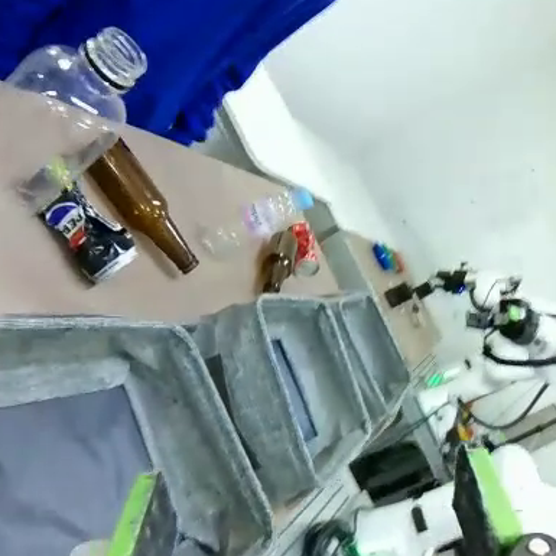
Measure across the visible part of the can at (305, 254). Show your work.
Real size ≈ 11.7 cm
Edge pixels: (303, 221), (307, 276)
Size in pixels = √((307 − 303)² + (276 − 221)²) = 55 px
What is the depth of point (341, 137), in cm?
363.0
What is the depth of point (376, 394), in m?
0.874
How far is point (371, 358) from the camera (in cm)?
114.6
